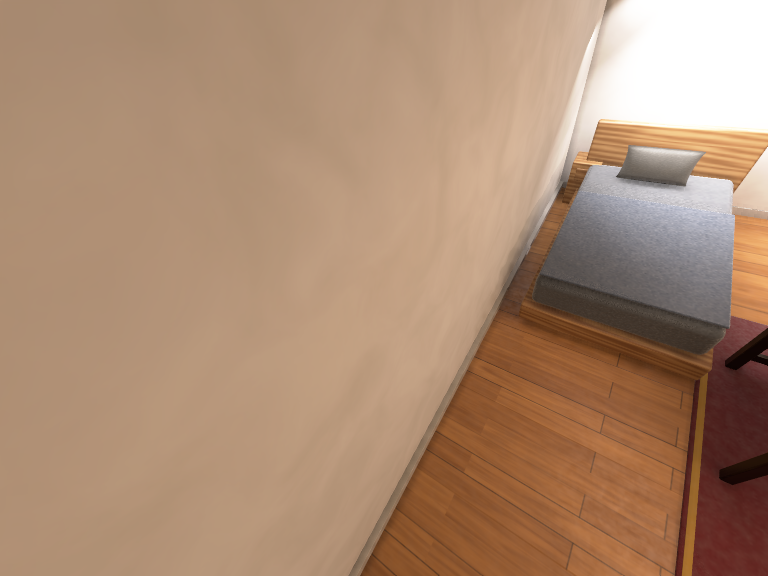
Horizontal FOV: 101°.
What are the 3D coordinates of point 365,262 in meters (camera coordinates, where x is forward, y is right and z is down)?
(0.865, -0.051, -0.070)

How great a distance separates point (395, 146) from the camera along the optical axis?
806mm

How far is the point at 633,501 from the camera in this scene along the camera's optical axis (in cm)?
176.8

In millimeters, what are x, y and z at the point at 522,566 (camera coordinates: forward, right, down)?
(1680, 736, 1480)

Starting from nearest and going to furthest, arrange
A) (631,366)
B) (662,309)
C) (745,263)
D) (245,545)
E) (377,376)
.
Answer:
(245,545) < (377,376) < (662,309) < (631,366) < (745,263)

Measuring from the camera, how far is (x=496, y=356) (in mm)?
2466

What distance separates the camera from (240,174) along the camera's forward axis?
1.623 ft

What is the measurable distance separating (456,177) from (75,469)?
4.003 ft

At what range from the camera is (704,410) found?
6.466 ft

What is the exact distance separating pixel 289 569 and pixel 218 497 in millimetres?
661

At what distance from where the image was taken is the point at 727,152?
2509 millimetres

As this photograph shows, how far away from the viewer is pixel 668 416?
6.562 feet

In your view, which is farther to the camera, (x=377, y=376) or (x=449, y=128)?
(x=377, y=376)

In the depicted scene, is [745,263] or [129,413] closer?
[129,413]

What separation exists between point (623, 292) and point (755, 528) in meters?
1.317

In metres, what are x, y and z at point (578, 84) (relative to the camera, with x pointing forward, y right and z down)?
(2.617, 1.611, -1.685)

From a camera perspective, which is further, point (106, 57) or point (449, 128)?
point (449, 128)

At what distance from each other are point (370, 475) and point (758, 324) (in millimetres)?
2904

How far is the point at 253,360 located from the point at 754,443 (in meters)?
2.783

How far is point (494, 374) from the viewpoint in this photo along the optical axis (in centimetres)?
237.6

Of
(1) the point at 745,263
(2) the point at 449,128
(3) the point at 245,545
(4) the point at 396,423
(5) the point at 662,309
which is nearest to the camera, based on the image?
(3) the point at 245,545

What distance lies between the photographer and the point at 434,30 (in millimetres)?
783

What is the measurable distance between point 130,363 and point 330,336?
44.9 centimetres
